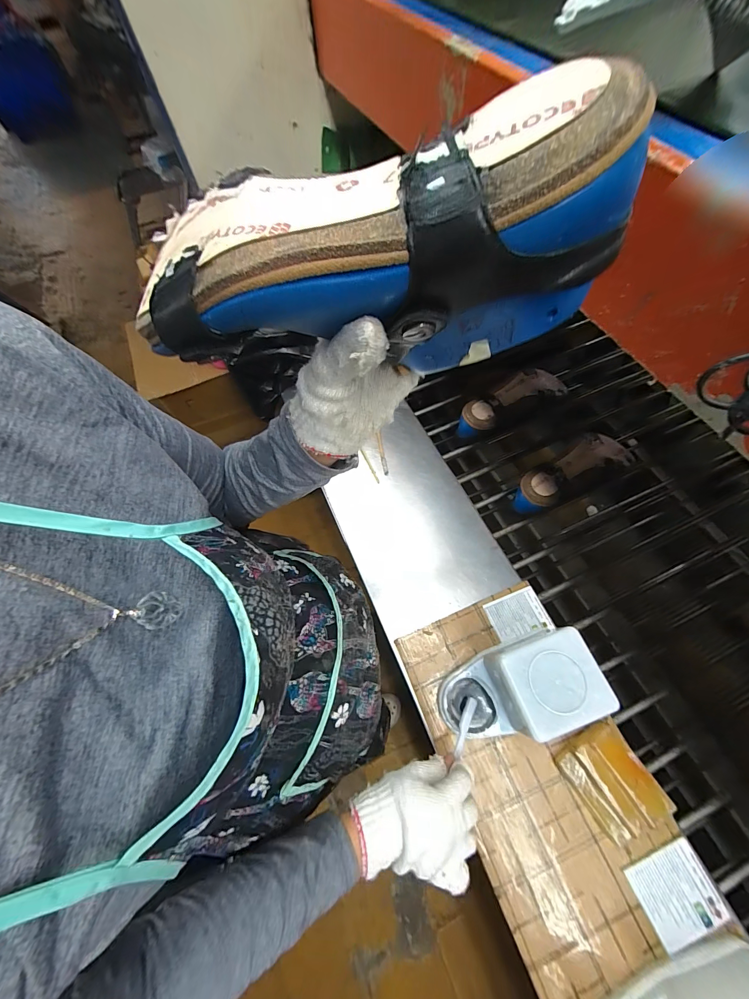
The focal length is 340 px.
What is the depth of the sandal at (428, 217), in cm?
16.8
